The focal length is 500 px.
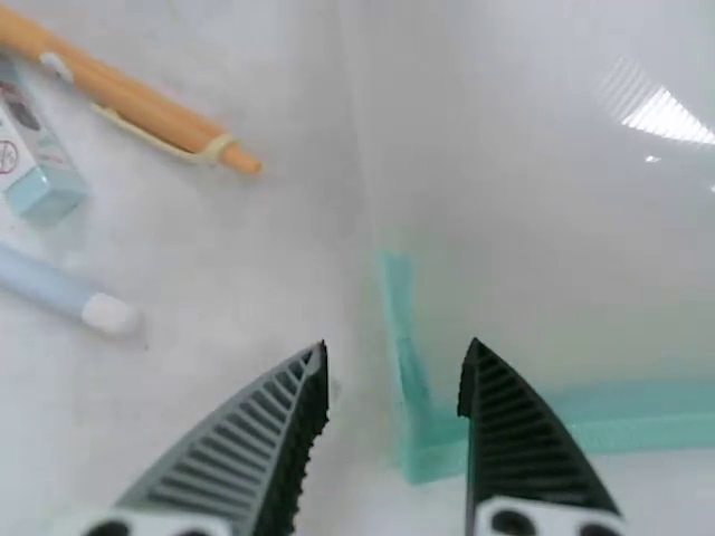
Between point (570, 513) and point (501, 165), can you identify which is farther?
point (501, 165)

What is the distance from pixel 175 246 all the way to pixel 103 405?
0.062m

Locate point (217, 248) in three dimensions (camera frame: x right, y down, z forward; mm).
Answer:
(-46, -7, 164)

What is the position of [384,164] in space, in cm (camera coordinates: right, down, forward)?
(0.8, -3.3, 15.8)

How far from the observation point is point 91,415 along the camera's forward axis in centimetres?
17.6

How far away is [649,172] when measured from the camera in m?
0.147

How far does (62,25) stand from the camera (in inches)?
6.71

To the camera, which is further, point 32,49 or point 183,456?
point 32,49

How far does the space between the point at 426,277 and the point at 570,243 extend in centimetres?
4.4

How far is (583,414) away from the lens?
14.4 cm

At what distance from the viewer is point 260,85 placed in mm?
159

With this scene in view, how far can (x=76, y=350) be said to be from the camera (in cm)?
17.7

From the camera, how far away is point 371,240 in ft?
0.522

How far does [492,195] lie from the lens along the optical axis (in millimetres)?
155

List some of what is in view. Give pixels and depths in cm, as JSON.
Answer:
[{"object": "yellow pen", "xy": [124, 96], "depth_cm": 16.0}]

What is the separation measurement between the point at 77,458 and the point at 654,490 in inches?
7.31

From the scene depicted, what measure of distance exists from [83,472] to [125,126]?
0.119m
